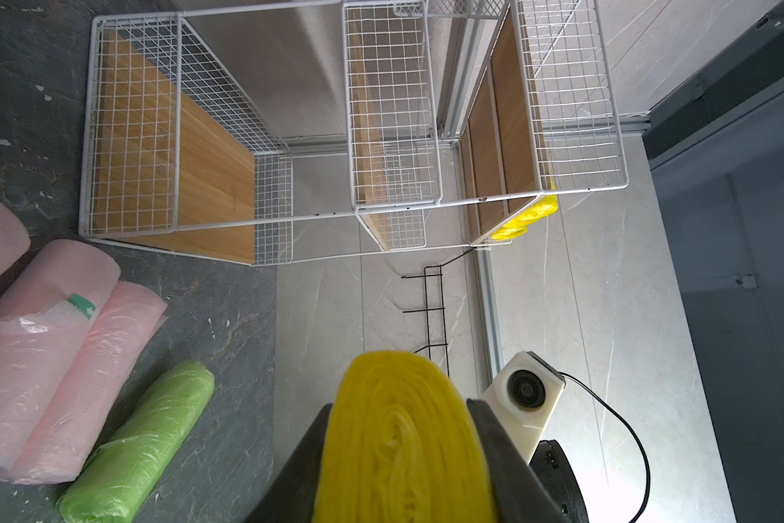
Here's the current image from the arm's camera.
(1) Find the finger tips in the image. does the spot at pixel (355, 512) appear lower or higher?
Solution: lower
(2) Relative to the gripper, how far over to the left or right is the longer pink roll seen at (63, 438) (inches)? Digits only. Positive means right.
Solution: -9.0
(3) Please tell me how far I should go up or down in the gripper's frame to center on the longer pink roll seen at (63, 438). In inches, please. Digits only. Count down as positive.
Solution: 4.4
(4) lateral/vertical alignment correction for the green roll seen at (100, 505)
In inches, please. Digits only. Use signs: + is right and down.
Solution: -9.0, 7.1
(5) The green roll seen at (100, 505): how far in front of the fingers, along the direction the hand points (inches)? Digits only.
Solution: 2.6
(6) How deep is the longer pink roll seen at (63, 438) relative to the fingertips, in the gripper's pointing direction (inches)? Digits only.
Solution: 2.7
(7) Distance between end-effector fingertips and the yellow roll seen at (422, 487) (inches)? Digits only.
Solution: 1.2
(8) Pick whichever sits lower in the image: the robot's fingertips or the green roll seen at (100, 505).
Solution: the green roll seen at (100, 505)
